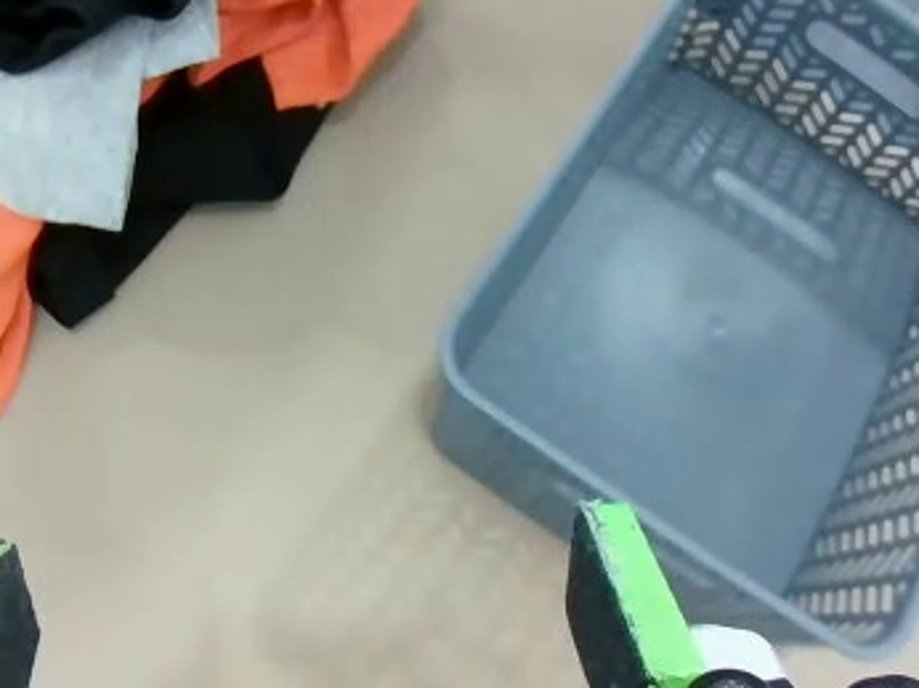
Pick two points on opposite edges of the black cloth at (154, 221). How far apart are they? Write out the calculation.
True size ≈ 15.9 cm
Edges: (71, 325), (266, 83)
Size in the image = √((266 − 71)² + (325 − 83)²) = 311 px
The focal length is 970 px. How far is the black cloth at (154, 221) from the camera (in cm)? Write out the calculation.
Depth = focal length × true size ÷ size in the image = 970 × 15.9 ÷ 311 = 49.6 cm
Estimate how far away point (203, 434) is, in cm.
46.3
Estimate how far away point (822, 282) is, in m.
0.501
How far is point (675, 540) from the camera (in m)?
0.339
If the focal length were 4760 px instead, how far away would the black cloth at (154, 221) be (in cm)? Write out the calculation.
Depth = focal length × true size ÷ size in the image = 4760 × 15.9 ÷ 311 = 243.4 cm
